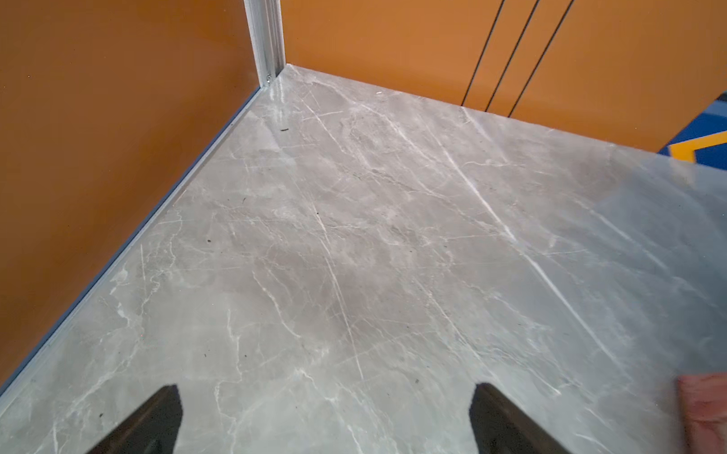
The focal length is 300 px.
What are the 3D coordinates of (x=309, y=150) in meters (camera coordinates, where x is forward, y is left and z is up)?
(0.415, 0.078, 0.098)

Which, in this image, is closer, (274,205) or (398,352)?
(398,352)

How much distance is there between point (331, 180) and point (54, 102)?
0.923 ft

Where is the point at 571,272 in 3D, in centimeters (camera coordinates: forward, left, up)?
(35.2, -21.9, -4.6)

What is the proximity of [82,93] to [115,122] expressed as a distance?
40 mm

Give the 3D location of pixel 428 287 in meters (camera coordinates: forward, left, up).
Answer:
(0.323, -0.065, -0.059)

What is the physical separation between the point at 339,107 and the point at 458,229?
253mm

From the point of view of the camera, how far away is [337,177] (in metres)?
0.40

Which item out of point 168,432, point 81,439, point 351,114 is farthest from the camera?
point 351,114

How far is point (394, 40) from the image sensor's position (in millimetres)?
474

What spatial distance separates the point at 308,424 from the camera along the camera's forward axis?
24.5 centimetres

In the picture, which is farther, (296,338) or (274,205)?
(274,205)

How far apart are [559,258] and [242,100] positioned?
509 mm

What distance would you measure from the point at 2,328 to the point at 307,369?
0.29 meters

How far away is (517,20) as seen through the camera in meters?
0.42

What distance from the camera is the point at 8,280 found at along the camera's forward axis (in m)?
0.24

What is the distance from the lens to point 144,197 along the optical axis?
1.175ft

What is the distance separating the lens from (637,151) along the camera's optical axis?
47.3 cm

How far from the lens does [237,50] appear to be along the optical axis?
18.34 inches

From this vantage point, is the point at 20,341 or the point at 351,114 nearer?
the point at 20,341

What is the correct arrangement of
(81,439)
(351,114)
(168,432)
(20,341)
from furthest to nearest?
(351,114), (20,341), (81,439), (168,432)

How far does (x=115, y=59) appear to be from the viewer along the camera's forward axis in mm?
283

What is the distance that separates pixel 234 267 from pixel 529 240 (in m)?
0.33
